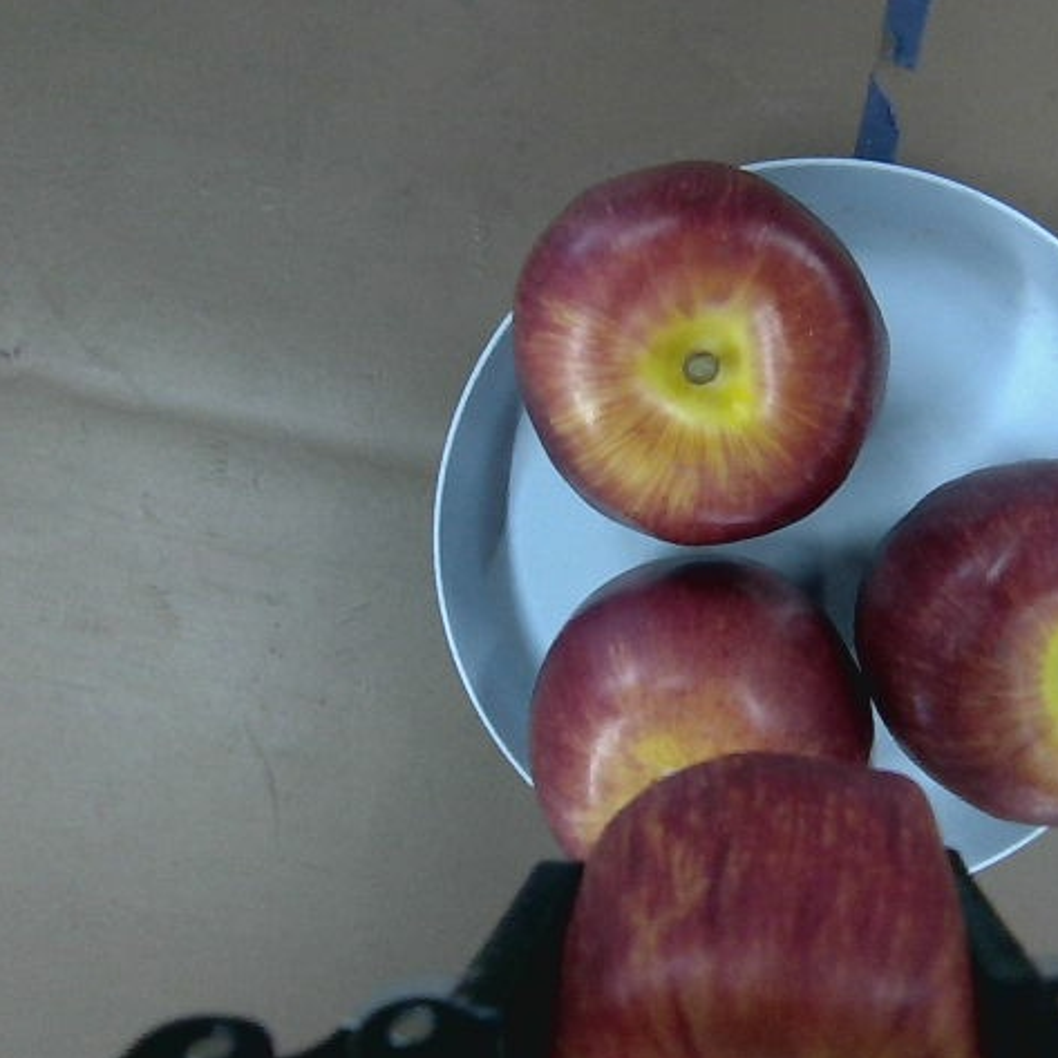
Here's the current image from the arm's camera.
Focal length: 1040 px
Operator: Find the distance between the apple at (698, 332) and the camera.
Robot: It's about 0.194 meters away.
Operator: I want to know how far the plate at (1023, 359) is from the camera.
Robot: 0.256 meters.
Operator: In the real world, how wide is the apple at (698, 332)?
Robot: That'd be about 0.069 meters.
